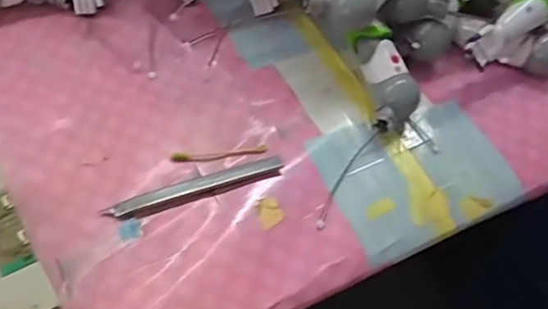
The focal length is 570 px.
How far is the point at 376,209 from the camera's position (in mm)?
433

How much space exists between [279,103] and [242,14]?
9.8 centimetres

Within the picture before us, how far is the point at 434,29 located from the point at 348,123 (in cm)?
11.2

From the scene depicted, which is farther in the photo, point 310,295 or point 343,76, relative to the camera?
point 343,76

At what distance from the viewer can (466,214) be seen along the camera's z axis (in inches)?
17.56

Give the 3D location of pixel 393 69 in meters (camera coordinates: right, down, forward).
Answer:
(0.091, -0.066, 0.456)

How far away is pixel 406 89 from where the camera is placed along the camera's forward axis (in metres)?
0.460

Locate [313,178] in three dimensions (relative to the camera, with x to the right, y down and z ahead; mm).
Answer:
(28, 18, 431)

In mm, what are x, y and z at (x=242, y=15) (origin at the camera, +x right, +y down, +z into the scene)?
(-29, -122, 506)

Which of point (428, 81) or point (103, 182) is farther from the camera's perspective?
point (428, 81)

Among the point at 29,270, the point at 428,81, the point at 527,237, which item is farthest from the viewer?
the point at 527,237

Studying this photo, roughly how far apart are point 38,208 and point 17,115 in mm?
84

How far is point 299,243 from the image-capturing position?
0.403m

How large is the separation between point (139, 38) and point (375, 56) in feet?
0.642

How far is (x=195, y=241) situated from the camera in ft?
1.265

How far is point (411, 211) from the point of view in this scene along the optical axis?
1.442 feet

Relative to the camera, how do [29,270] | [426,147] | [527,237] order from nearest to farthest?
[29,270] < [426,147] < [527,237]

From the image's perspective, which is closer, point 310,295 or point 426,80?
point 310,295

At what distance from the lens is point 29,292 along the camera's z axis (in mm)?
298

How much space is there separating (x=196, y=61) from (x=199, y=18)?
2.01 inches

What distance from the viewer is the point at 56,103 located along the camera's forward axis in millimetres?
431

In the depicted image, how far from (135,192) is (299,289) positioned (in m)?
0.132

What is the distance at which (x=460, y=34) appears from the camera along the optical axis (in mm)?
513
